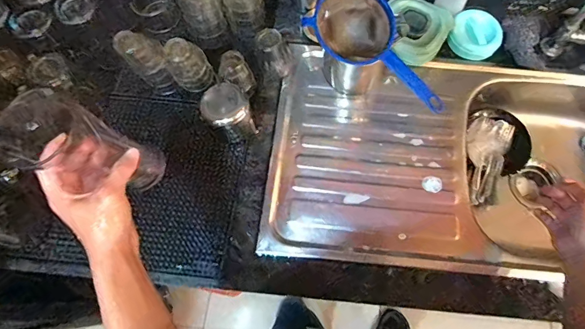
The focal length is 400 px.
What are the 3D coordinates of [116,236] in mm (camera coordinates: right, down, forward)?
(-180, 72, 445)

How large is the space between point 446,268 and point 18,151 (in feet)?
2.27

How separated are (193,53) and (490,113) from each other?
0.60 m

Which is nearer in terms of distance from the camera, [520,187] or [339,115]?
[339,115]

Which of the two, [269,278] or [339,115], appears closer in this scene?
[269,278]

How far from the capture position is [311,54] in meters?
0.76

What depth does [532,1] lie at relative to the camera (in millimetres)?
769

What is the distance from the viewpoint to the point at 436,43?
73.8 centimetres

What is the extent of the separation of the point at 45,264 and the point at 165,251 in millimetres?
195

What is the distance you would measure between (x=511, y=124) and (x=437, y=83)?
181 millimetres

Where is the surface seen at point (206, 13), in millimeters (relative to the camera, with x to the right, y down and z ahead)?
(-151, -272, 710)

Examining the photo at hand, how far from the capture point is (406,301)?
63.8 centimetres

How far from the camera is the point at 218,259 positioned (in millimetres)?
670

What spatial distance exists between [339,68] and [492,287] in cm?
45.1

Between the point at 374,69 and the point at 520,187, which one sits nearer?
the point at 374,69

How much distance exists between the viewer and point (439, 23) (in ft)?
2.39

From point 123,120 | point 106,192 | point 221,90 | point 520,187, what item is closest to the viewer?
point 106,192

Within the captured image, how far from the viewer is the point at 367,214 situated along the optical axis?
67.7 cm

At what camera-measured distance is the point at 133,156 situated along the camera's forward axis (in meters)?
0.46

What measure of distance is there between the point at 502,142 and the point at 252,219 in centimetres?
54.0

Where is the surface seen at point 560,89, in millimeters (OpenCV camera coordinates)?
(551, -154, 757)

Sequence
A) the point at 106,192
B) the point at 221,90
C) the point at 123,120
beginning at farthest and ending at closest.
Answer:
the point at 123,120, the point at 221,90, the point at 106,192

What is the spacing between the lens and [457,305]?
625mm
